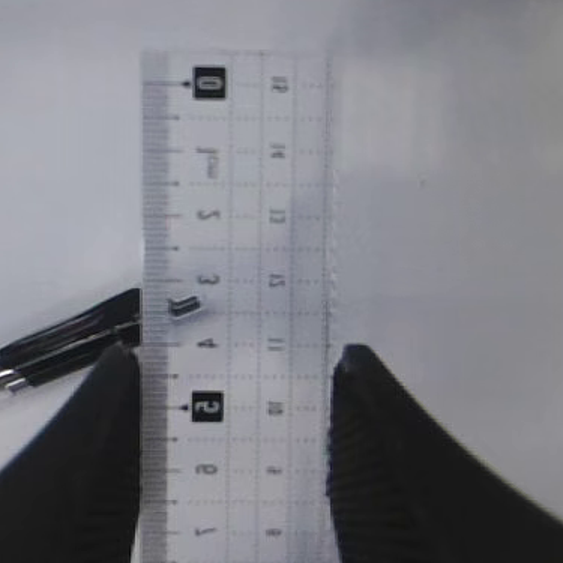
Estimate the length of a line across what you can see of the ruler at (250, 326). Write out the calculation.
True span ≈ 3.2 cm
Opposite edges: (143, 326), (331, 326)
Apparent span = 331 - 143 = 188 px
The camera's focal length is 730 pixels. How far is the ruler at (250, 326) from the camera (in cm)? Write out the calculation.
Depth = focal length * true span / apparent span = 730 * 3.2 / 188 = 12.4 cm
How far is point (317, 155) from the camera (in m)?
0.127
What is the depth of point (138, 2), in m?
0.231
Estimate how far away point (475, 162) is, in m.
0.232
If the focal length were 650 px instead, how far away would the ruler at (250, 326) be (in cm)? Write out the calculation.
Depth = focal length * true span / apparent span = 650 * 3.2 / 188 = 11.1 cm
